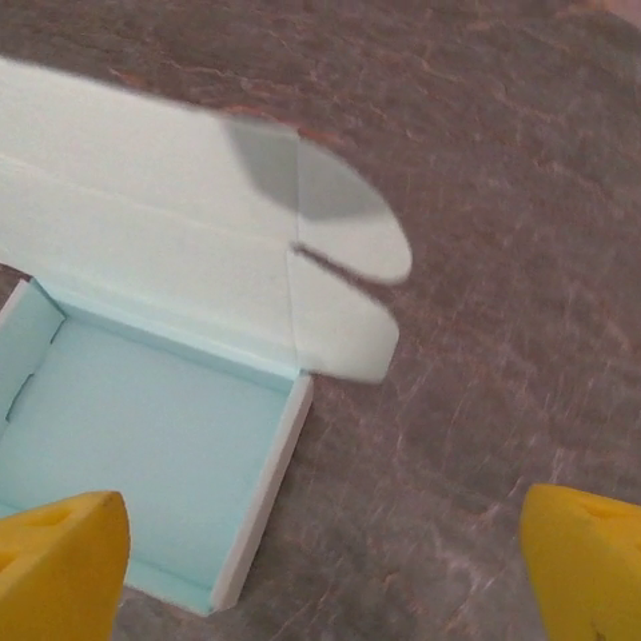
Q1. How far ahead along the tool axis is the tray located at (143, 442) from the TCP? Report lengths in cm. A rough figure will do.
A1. Around 14 cm to go.

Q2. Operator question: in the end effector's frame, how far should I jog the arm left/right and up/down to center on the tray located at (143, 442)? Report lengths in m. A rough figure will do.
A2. The gripper should go 0.09 m left and 0.10 m down.

